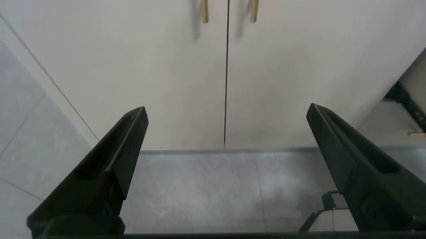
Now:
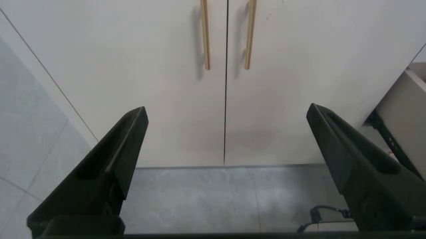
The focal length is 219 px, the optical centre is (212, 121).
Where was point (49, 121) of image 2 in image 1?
[22, 93]
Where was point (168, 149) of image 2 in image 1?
[161, 129]
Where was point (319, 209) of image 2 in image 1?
[333, 195]
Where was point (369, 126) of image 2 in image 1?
[391, 101]
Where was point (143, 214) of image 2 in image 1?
[135, 202]
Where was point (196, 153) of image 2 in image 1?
[193, 134]
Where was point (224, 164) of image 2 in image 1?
[225, 147]
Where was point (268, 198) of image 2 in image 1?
[273, 184]
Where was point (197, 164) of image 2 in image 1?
[194, 147]
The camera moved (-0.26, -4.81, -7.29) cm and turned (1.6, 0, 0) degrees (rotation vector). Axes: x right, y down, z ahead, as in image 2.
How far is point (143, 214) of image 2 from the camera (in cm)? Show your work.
In image 1: (135, 202)
Lens distortion: small
Corrected for the turn = (135, 202) rotated by (-1.6, 0, 0) degrees = (134, 209)
Disparity in x = 134 - 143 = -9 px, too small to triangulate
Depth ≈ 75.3 cm
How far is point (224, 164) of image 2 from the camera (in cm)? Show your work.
In image 1: (225, 147)
Lens distortion: small
Corrected for the turn = (225, 147) rotated by (-1.6, 0, 0) degrees = (225, 153)
Disparity in y = 153 - 164 = -11 px
Pixels from centre = 153 - 121 = 32 px
Depth = (focal length * move down - pixels from centre * move ahead) / disparity = (219 * (-4.81) - 32 * (-7.29)) / (-11) = (-1053.39 - (-233.28)) / (-11) = -820.11 / (-11) = 74.6 cm
